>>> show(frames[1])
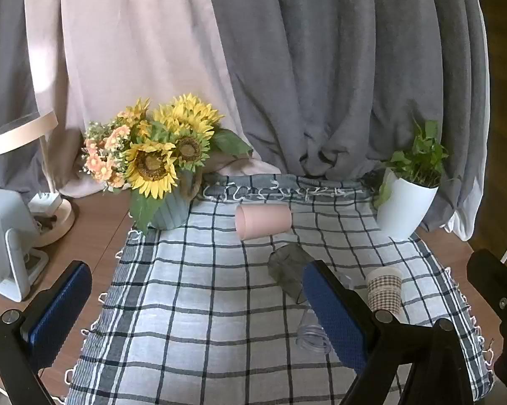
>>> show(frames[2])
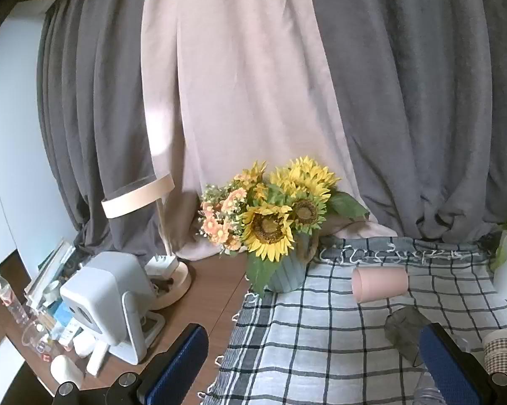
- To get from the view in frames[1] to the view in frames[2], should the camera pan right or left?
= left
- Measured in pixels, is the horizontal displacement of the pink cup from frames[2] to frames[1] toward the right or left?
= left
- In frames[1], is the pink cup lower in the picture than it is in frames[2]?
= no
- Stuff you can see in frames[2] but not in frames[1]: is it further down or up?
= up
